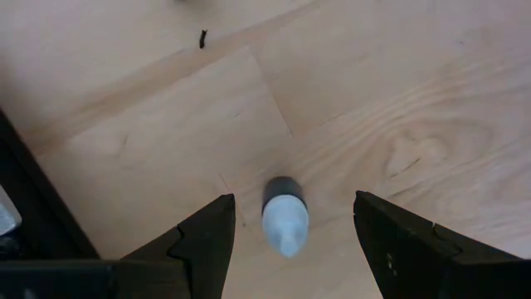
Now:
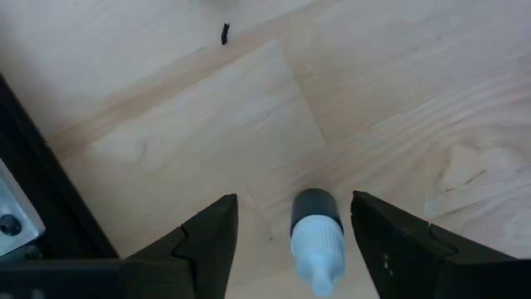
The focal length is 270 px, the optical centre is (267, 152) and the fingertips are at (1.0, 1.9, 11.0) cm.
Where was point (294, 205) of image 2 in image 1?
[265, 192]
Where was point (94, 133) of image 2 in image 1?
[73, 128]
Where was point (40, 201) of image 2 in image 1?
[16, 194]
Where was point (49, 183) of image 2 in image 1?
[25, 177]
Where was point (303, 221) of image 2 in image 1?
[272, 200]
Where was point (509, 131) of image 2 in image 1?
[437, 125]
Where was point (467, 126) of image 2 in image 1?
[405, 122]
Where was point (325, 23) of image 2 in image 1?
[291, 34]
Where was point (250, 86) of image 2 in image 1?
[225, 86]
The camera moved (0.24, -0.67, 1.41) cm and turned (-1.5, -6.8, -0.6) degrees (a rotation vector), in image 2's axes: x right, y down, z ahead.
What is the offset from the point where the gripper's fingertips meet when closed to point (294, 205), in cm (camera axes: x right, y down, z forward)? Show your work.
In image 1: (265, 192)
Lens distortion: small
Without the rotation = (265, 192) rotated by (1.5, 6.8, 0.6) degrees = (297, 185)
Parallax in y = 185 - 205 = -20 px
Pixels from centre = 185 - 152 = 33 px
Depth = (focal length * move down - pixels from centre * move ahead) / parallax = (270 * (-0.67) - 33 * 1.41) / (-20) = (-180.9 - 46.53) / (-20) = -227.43 / (-20) = 11.4 cm
Right of the camera = (x - centre x) * depth / focal length = (294 - 267) * 11.4 / 270 = 1.1 cm
Down from the camera = (y - centre y) * depth / focal length = (205 - 152) * 11.4 / 270 = 2.2 cm
Offset = (right, down, depth) - fingertips = (1.1, 2.2, 11.4) - (1.0, 1.9, 11.0) = (0.1, 0.3, 0.4) cm
Would the fingertips close on that exact spot? yes
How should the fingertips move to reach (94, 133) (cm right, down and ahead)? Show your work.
In image 1: (73, 128)
Lens distortion: small
Without the rotation = (73, 128) rotated by (1.5, 6.8, 0.6) degrees = (118, 121)
Parallax in x = 118 - 94 = 24 px
Pixels from centre = 118 - 267 = -149 px
Depth = (focal length * move right - pixels from centre * move ahead) / parallax = (270 * 0.24 - (-149) * 1.41) / 24 = (64.8 - (-210.09)) / 24 = 274.89 / 24 = 11.5 cm
Right of the camera = (x - centre x) * depth / focal length = (94 - 267) * 11.5 / 270 = -7.4 cm
Down from the camera = (y - centre y) * depth / focal length = (133 - 152) * 11.5 / 270 = -0.8 cm
Offset = (right, down, depth) - fingertips = (-7.4, -0.8, 11.5) - (1.0, 1.9, 11.0) = (-8.4, -2.7, 0.5) cm
Would the fingertips close on that exact spot? no
